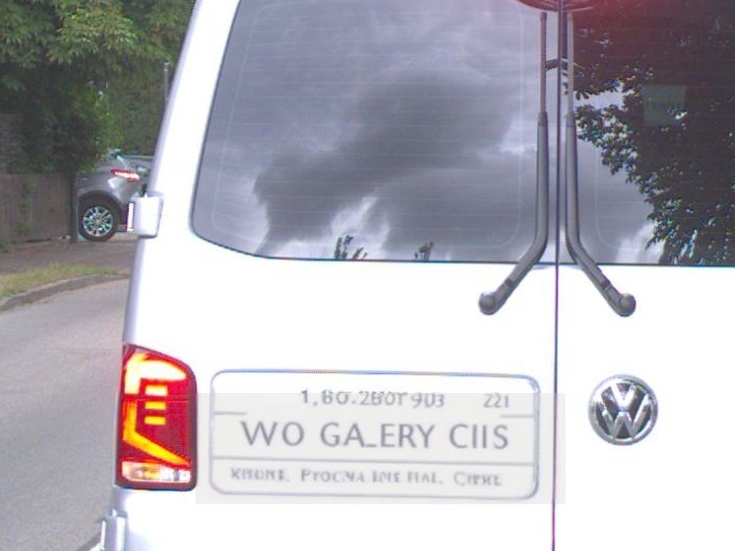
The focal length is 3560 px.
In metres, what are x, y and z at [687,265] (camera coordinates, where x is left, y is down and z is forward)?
(-0.62, -0.02, 6.94)

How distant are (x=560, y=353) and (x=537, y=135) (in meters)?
0.43

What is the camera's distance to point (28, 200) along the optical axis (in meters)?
50.7

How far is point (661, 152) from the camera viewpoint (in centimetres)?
693

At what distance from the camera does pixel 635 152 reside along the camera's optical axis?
697 centimetres

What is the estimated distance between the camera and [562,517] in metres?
6.98

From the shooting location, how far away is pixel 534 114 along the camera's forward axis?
22.8 ft

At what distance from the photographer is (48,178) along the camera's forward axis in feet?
171

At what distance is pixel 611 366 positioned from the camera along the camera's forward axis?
6.97 meters

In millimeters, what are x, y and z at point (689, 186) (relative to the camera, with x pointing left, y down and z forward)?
(-628, -172, 6927)

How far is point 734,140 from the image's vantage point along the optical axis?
7003 millimetres

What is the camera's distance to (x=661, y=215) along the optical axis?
275 inches

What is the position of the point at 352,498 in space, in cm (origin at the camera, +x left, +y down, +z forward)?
(3, 43, 699)
